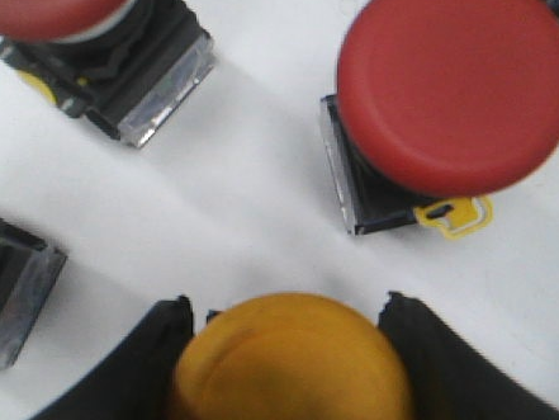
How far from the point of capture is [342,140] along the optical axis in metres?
0.141

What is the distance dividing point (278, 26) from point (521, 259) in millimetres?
94

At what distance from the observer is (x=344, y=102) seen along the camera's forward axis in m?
0.101

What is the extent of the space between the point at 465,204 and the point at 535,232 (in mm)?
47

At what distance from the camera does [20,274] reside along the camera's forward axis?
0.477ft

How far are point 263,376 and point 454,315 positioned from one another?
3.49 inches

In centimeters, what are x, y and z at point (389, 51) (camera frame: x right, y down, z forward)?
(1.8, -2.5, 9.9)

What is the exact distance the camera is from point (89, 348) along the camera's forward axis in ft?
0.547

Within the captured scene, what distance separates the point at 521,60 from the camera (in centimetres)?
9.9

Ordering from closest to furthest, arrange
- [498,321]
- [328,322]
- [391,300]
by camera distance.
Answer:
[328,322], [391,300], [498,321]

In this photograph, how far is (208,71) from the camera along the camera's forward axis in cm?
17.6

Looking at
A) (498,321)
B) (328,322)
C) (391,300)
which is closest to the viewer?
(328,322)

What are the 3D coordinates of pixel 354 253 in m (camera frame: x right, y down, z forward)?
(0.020, 0.012, 0.170)

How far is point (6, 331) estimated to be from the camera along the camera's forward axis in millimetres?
152

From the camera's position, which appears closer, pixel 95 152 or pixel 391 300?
pixel 391 300

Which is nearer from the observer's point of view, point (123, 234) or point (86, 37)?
point (86, 37)

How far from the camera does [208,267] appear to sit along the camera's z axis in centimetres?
16.9

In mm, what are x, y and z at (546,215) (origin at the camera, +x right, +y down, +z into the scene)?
(73, 1, 171)

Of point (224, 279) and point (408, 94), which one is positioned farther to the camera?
point (224, 279)

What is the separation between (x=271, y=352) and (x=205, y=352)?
0.034ft

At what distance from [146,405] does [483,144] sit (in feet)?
0.210

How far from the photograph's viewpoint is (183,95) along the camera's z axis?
0.566ft

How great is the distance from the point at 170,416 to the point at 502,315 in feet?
0.342
